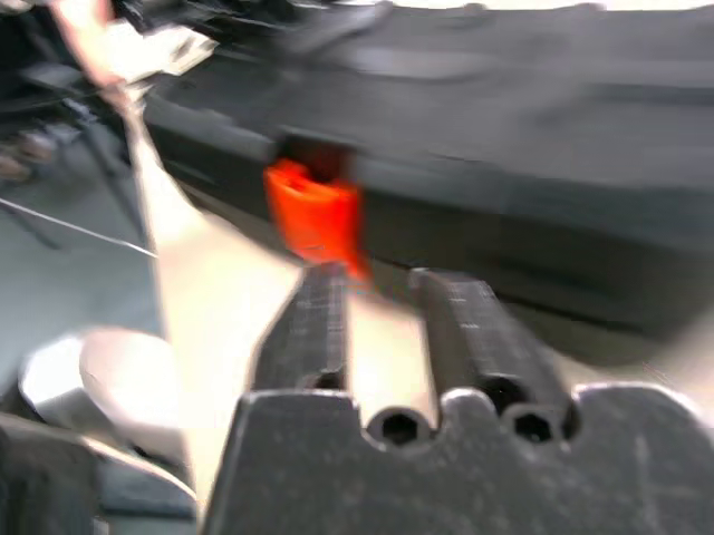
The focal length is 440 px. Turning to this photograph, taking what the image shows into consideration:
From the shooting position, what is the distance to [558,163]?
111mm

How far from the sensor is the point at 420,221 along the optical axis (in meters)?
0.127

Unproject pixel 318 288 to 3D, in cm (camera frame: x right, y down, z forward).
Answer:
(-0.7, 0.4, 8.9)

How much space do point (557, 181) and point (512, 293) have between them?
1.33 inches

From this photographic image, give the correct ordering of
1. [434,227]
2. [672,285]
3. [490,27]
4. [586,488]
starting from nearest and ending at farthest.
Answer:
[586,488], [672,285], [434,227], [490,27]

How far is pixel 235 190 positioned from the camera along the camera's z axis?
17.6 centimetres

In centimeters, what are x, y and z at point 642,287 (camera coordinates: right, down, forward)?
(6.9, 0.5, 10.3)

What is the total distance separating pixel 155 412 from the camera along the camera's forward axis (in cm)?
33.2

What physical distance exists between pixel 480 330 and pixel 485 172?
0.052m

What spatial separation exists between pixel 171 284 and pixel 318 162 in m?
0.107

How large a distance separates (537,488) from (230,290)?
0.167 m

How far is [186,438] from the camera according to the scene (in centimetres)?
14.8

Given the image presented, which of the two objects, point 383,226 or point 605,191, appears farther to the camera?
point 383,226

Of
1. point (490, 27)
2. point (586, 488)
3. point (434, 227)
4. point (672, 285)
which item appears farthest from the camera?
point (490, 27)

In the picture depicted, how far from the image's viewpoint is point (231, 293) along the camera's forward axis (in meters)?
0.194

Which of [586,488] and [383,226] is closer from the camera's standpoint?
[586,488]

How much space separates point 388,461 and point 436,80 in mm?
140

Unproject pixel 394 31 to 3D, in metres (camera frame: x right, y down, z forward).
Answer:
(0.019, -0.104, 0.192)

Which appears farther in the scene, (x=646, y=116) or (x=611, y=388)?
(x=646, y=116)

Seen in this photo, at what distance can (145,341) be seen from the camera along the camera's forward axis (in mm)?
358

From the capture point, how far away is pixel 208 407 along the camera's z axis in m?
0.155

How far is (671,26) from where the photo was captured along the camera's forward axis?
14.7 cm

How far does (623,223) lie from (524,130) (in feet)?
0.130
